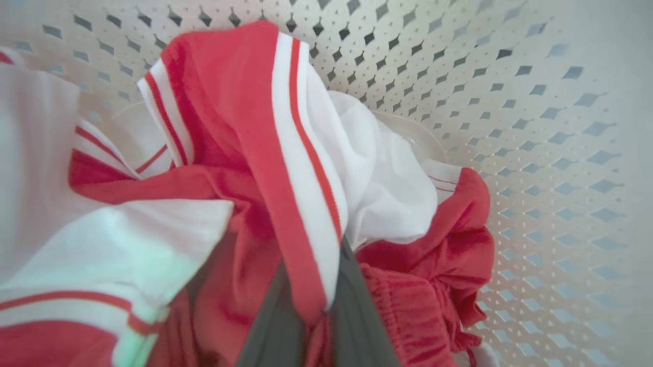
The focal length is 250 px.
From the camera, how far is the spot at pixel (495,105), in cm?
11.7 cm

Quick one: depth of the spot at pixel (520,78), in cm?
10.0 cm

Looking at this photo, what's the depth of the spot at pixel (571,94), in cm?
9.1 cm

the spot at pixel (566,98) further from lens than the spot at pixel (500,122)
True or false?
False

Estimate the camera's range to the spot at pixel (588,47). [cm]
7.7 cm

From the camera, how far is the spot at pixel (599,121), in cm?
9.0 cm

